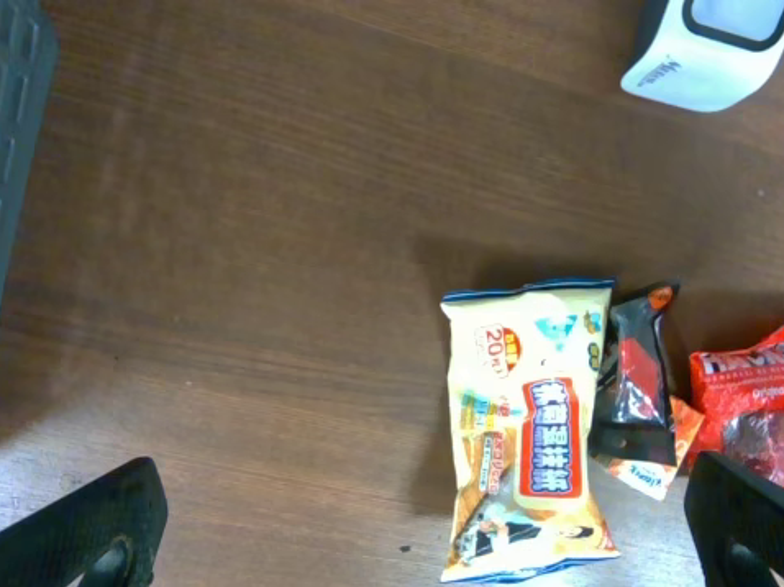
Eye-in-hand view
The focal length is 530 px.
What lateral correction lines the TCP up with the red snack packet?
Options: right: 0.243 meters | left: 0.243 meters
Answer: right: 0.243 meters
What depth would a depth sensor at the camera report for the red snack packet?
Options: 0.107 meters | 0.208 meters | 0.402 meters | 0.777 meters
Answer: 0.402 meters
